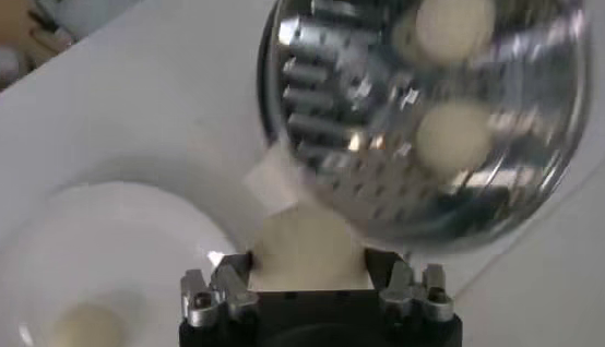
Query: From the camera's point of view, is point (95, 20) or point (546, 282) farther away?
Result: Point (95, 20) sits farther back.
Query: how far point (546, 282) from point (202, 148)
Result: They're about 59.6 cm apart.
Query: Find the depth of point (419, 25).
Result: 37.1 cm from the camera.
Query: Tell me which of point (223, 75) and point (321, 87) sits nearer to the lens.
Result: point (321, 87)
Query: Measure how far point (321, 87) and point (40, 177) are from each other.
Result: It's about 35.2 cm.
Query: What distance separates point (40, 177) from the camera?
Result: Depth: 42.7 cm.
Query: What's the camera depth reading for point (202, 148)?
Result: Roughly 46.6 cm from the viewpoint.
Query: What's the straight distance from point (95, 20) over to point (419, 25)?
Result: Around 84.8 cm, point to point.
